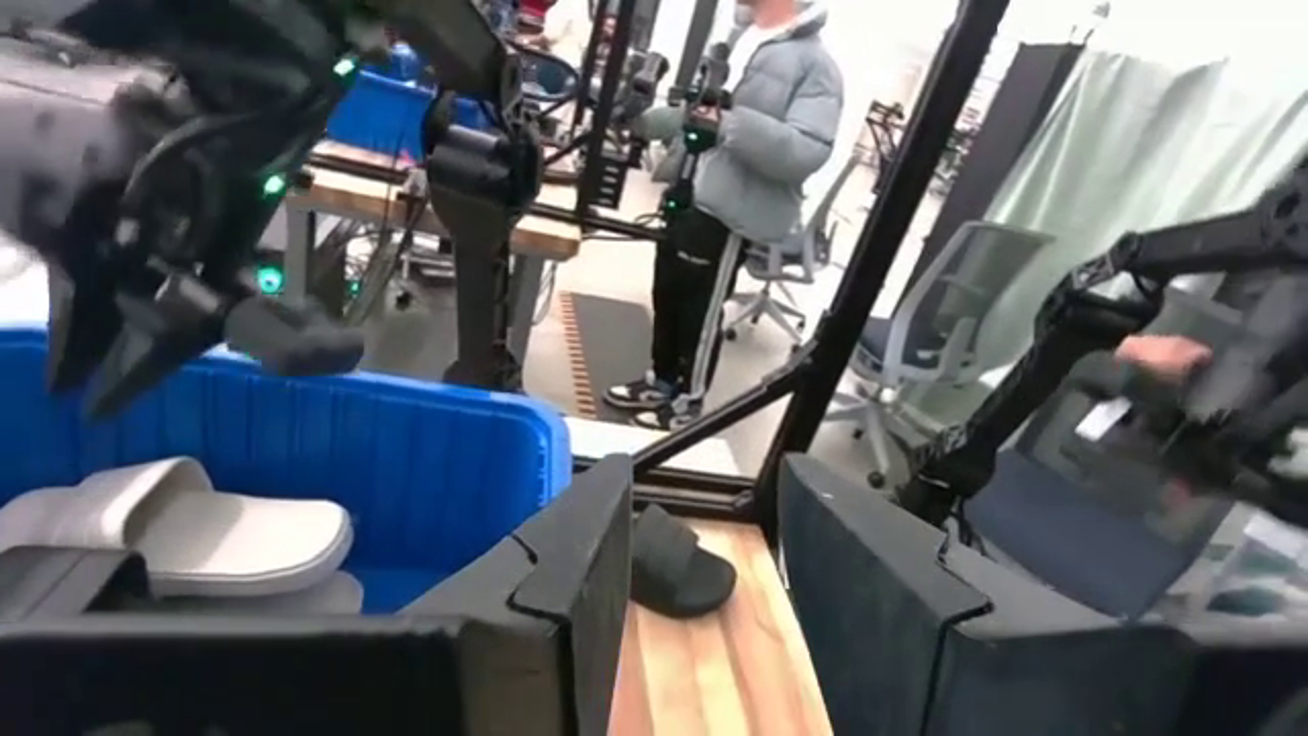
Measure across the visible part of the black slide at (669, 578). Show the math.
True size ~ 8.6 cm
Endpoints: (649, 609), (696, 539)
Apparent size = sqrt((696 - 649)**2 + (609 - 539)**2) = 84 px
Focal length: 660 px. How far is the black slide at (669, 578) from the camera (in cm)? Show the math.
Depth = focal length * true size / apparent size = 660 * 8.6 / 84 = 67.6 cm
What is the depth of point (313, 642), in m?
0.04
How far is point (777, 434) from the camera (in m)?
0.79
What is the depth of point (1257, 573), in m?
1.72
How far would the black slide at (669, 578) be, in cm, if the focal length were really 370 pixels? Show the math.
Depth = focal length * true size / apparent size = 370 * 8.6 / 84 = 37.9 cm
